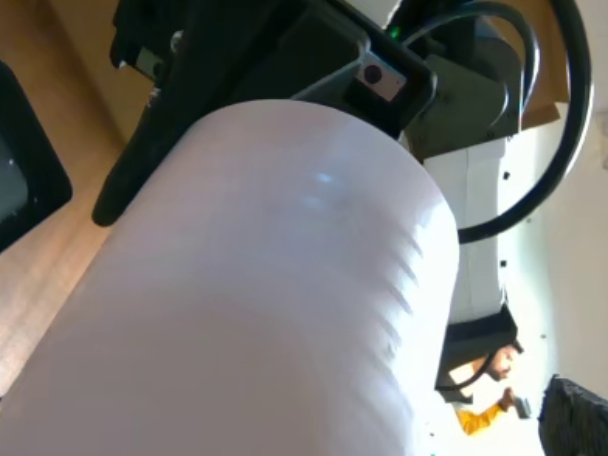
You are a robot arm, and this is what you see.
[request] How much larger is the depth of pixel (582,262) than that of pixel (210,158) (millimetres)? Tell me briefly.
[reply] Roughly 2766 mm farther from the camera.
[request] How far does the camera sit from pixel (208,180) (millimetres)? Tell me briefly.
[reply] 87 mm or so.
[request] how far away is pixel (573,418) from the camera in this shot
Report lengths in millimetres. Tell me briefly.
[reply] Depth: 85 mm.
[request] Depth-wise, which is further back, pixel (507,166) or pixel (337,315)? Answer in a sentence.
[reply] That would be pixel (507,166).
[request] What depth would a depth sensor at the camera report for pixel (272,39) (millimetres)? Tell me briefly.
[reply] 129 mm or so.
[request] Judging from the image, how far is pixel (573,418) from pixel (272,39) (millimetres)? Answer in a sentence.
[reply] It's about 106 mm.
